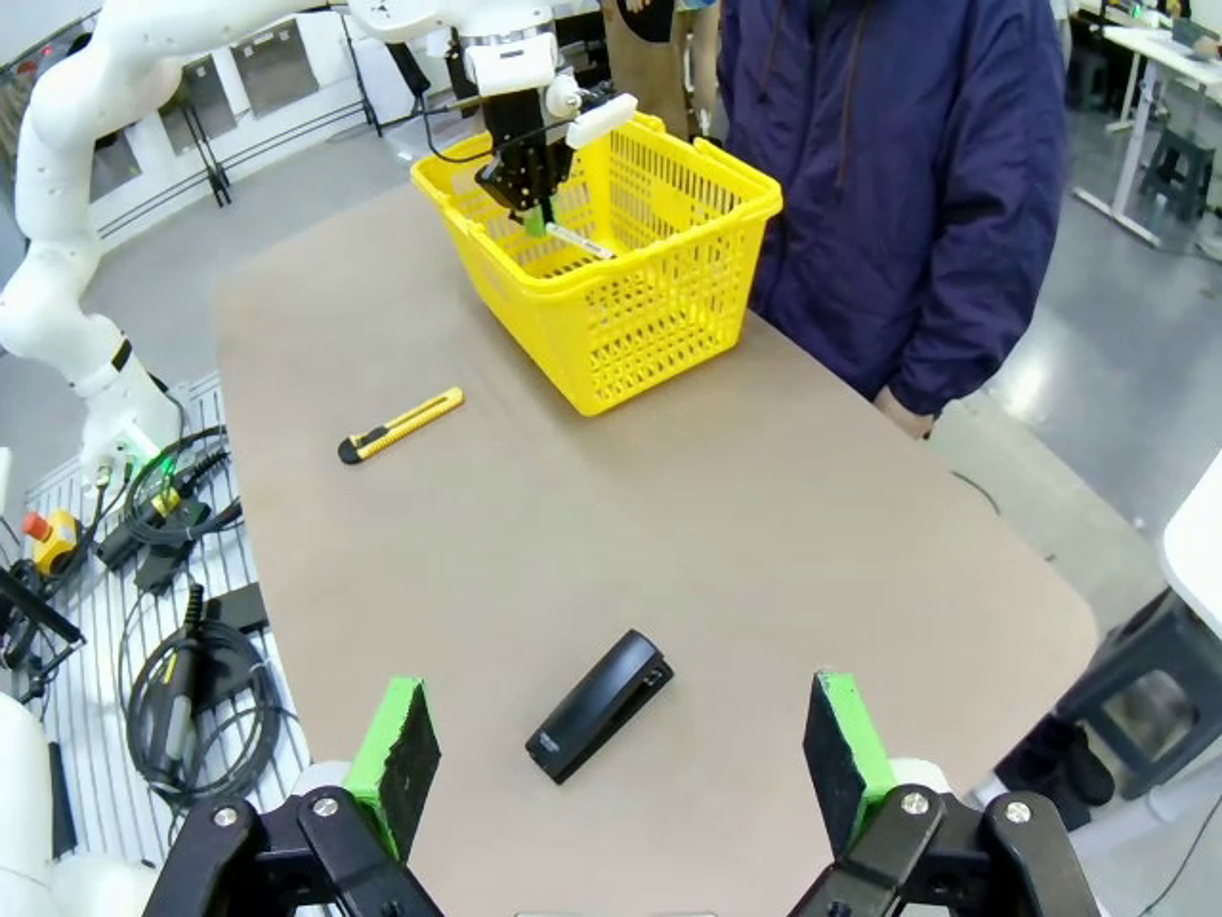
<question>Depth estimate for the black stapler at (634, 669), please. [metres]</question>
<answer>around 0.455 metres</answer>
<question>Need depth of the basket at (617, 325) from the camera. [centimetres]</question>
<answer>around 58.8 centimetres</answer>
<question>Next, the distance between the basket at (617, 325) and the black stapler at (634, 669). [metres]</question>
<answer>around 0.291 metres</answer>
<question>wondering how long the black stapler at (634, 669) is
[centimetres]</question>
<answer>around 11.2 centimetres</answer>
